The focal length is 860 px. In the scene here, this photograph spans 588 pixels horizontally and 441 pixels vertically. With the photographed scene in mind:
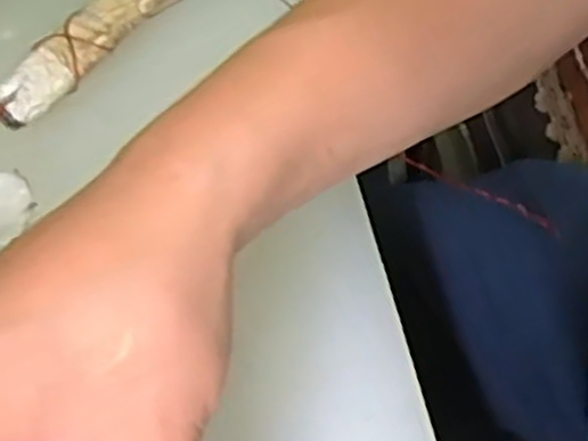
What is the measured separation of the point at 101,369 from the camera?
215 mm

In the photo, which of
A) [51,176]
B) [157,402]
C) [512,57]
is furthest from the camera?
[51,176]

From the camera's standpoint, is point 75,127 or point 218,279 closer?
point 218,279

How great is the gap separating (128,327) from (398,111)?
0.112m

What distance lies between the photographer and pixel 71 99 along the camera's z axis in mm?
410

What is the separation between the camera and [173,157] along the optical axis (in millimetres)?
235

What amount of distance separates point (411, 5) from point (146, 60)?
0.626 ft

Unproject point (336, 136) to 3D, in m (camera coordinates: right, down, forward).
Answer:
(0.013, -0.026, 0.262)

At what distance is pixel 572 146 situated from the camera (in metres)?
0.623

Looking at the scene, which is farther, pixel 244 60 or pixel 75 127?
pixel 75 127

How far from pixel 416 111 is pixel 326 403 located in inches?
4.72

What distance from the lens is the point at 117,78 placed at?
418mm

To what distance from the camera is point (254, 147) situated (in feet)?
0.782

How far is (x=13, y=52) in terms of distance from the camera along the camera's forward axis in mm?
436

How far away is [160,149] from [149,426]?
0.239ft

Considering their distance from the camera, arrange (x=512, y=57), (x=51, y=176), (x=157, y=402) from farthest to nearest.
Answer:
(x=51, y=176) > (x=512, y=57) > (x=157, y=402)

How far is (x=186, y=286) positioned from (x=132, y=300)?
14mm

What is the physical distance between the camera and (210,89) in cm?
25.1

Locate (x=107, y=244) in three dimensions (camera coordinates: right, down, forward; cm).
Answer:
(-4.7, 0.6, 22.2)

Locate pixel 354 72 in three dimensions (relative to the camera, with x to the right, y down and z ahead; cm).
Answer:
(1.9, -4.5, 26.0)

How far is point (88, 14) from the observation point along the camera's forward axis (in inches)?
16.53

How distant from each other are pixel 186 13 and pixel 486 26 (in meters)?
0.190
